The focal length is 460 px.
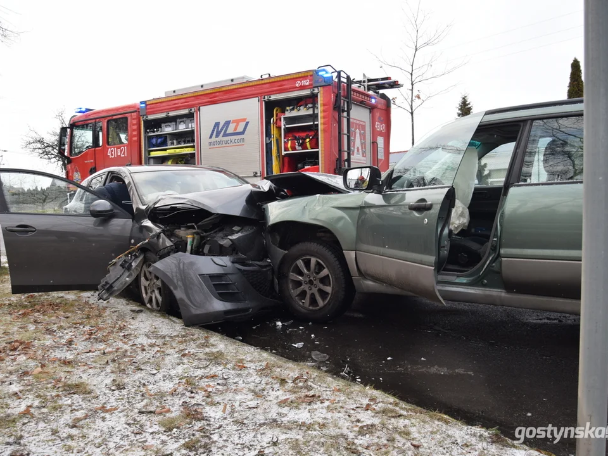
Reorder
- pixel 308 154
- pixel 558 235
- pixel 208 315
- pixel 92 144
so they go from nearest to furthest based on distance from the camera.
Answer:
1. pixel 558 235
2. pixel 208 315
3. pixel 308 154
4. pixel 92 144

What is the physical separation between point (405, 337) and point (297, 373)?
1.36m

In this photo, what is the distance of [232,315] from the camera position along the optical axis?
4014 mm

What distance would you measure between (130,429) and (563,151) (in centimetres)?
341

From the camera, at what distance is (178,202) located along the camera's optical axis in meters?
4.52

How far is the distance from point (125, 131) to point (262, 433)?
11.2 metres

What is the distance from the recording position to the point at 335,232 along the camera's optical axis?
4167 millimetres

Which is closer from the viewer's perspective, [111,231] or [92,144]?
[111,231]

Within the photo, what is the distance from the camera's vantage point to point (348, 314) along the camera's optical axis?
15.7 feet

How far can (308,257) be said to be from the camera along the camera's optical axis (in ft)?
14.3

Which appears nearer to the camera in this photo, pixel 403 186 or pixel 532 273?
pixel 532 273

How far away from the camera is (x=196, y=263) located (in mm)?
4109

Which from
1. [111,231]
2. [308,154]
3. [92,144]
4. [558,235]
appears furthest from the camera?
[92,144]

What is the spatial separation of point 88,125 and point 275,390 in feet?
39.7

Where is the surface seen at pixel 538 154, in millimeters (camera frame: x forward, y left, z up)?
(3565, -1791, 564)

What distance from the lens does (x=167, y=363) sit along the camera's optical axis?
3222 mm

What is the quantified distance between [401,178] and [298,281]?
1.35 meters

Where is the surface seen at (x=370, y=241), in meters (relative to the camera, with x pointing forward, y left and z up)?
(3.90, -0.56, -0.11)

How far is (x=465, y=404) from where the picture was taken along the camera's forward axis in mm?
2753

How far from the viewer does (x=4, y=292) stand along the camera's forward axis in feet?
18.5

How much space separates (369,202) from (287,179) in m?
1.12

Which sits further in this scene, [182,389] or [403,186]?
[403,186]

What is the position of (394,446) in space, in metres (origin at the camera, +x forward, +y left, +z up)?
(2.15, -0.42, -1.01)
